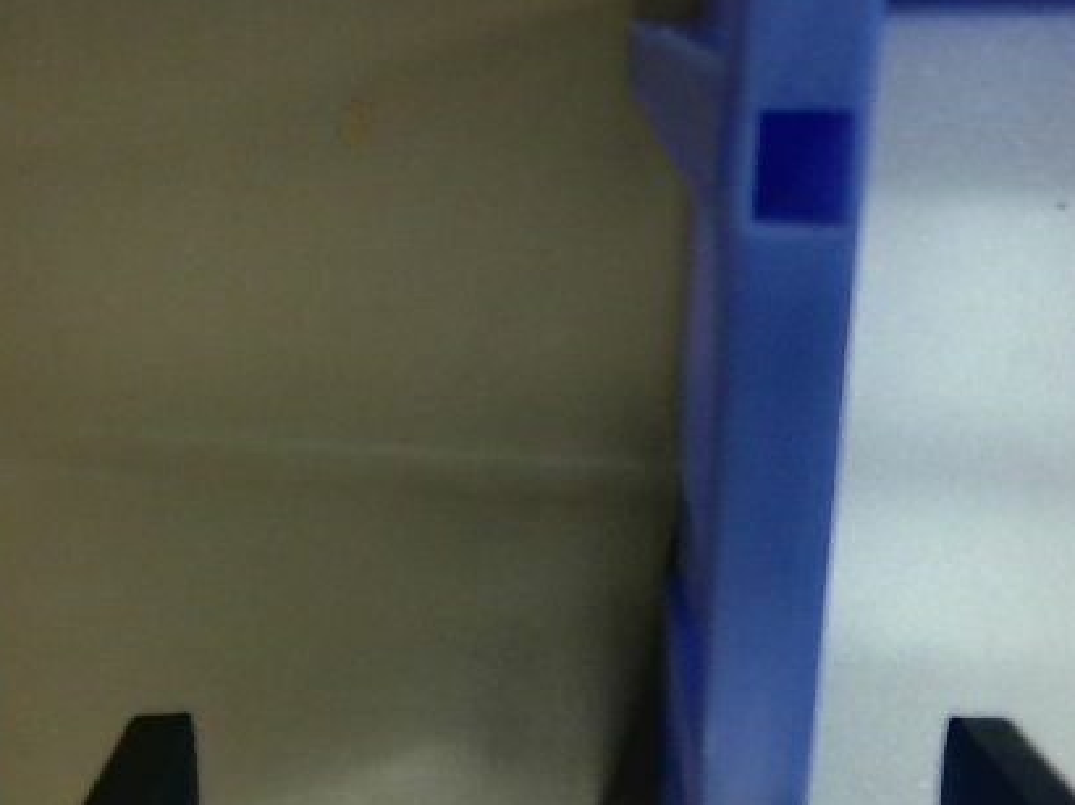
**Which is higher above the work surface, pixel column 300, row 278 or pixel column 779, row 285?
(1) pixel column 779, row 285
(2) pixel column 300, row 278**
1

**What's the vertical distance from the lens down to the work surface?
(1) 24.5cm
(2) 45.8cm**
1

